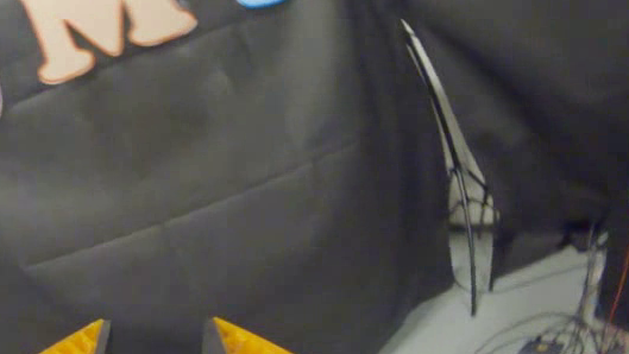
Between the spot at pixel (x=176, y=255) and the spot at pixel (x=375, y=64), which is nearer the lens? spot at pixel (x=176, y=255)
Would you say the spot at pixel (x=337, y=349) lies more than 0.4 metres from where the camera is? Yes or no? yes
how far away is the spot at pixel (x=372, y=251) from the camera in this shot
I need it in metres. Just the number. 0.920
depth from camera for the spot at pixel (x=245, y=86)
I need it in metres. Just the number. 0.793
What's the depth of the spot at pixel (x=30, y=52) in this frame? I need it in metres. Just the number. 0.592
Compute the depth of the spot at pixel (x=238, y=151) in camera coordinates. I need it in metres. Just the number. 0.776
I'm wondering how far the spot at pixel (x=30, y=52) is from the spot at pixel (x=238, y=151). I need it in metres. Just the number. 0.512
